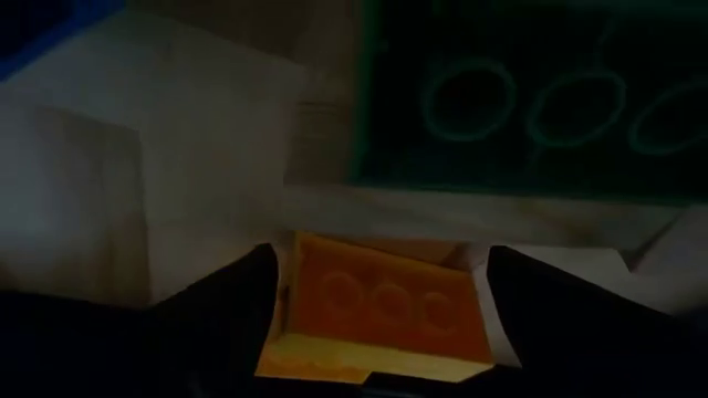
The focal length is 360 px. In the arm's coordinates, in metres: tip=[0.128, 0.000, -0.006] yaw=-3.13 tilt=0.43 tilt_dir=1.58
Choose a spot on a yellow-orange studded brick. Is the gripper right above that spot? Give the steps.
Yellow-orange studded brick: pixel (381, 315)
Going straight down, the gripper lands at: (389, 264)
Gap right in the picture ~ -0.003 m
Gap up in the picture ~ -0.001 m
Picture right, in the arm's axes = (cos(yaw), sin(yaw)) = (cos(-3.13), sin(-3.13)) = (-1.000, -0.012)
Picture up, in the arm's axes = (-sin(yaw), cos(yaw)) = (0.012, -1.000)
Move = gap right * picture right + gap up * picture up = -0.003 * (-1.000, -0.012) + (-0.001) * (0.012, -1.000) = (0.003, 0.001) m
Target = tip + move = (0.128, 0.000) + (0.003, 0.001) = (0.131, 0.001) m
Length of the move = sqrt(0.003**2 + 0.001**2) = 0.003 m
Lined up (within 0.02 m)? 0.003 < 0.02, so yes
